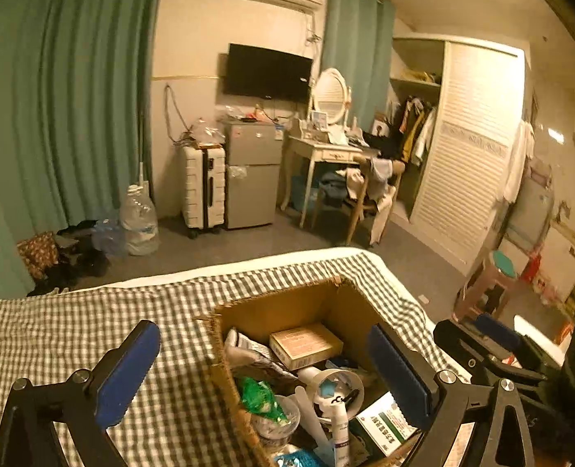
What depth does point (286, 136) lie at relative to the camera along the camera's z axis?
206.1 cm

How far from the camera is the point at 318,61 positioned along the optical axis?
187.7 cm

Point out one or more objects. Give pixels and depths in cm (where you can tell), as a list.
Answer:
- white roll (335, 389): 30.2 cm
- suitcase (203, 191): 162.3 cm
- water jug (138, 224)
- tan carton (306, 346): 37.2 cm
- small fridge (253, 175): 175.1 cm
- green-white medicine box (386, 424): 23.8 cm

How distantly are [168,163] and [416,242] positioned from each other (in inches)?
89.89

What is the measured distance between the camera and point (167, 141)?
1.685 metres

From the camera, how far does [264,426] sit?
0.225m

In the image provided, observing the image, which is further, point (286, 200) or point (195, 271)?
point (286, 200)

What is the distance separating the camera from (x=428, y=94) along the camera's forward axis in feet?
6.639

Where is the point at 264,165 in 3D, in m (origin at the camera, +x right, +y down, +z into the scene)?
(-0.162, -0.486, 1.769)

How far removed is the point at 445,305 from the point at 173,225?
210.9 cm

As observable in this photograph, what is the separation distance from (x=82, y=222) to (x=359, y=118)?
107.99 inches

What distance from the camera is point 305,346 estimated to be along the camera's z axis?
0.374 meters

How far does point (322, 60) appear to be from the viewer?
1.868 meters

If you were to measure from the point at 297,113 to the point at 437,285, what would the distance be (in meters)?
1.805

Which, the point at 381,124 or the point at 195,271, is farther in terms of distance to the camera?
the point at 381,124

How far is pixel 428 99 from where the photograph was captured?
6.714ft

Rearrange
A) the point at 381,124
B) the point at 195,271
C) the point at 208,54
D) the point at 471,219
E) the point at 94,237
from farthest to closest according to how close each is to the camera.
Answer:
1. the point at 381,124
2. the point at 471,219
3. the point at 208,54
4. the point at 94,237
5. the point at 195,271

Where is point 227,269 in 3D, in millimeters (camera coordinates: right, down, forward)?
(-137, 83, 567)
